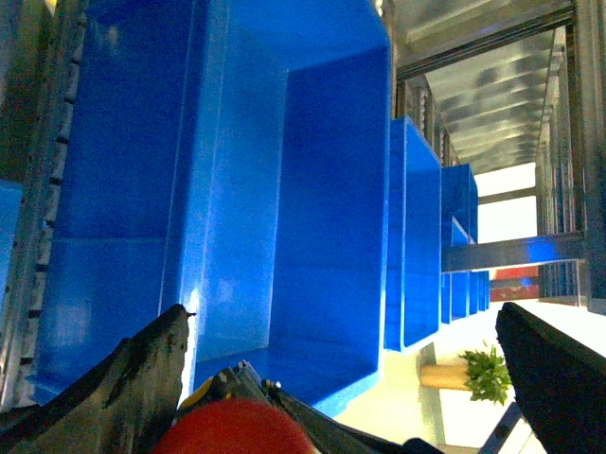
Estimate the distance from the camera to the spot at (x=182, y=356). Report lengths in cm. Just the number.
Answer: 9.1
depth check: the spot at (x=240, y=154) vs the spot at (x=47, y=232), which is farther
Answer: spot at (x=240, y=154)
Compute the depth of the spot at (x=98, y=380) in camera coordinates. Report lengths in cm. Just the number.
Answer: 7.4
Can you measure the spot at (x=602, y=103) to the spot at (x=47, y=232)? Report lengths in cm. Just the number.
Answer: 98.2
Tell me how far into the scene the spot at (x=602, y=103) sits, measured from the camera. Report lengths in cm. Just the number.
Answer: 77.1
Compute the depth of the spot at (x=294, y=201) in camera coordinates. Report lengths in cm. Just the number.
Answer: 54.1
If I'm looking through this camera, how far away is the spot at (x=185, y=323)? Report lengths in cm. Just the number.
Answer: 9.9
Distance from the spot at (x=185, y=323) to the spot at (x=294, y=201)? Report lengths in cm. Just the number.
Answer: 44.8
